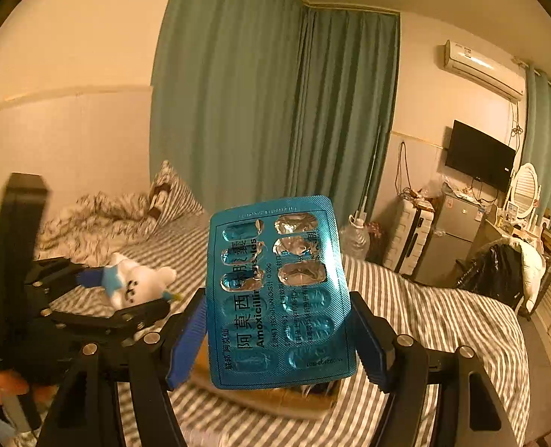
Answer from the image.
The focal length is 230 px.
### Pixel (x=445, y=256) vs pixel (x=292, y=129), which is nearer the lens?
It looks like pixel (x=445, y=256) is nearer.

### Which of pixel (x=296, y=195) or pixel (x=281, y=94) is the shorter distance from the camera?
Pixel (x=281, y=94) is closer to the camera.

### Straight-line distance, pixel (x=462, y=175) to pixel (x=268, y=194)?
The distance is about 1.81 m.

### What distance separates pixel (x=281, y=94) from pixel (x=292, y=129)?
I'd say 0.45 m.

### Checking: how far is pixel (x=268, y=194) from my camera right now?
Looks like 2.06 m.

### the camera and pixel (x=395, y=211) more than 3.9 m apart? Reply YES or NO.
NO

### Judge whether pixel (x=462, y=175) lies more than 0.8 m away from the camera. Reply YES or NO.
YES

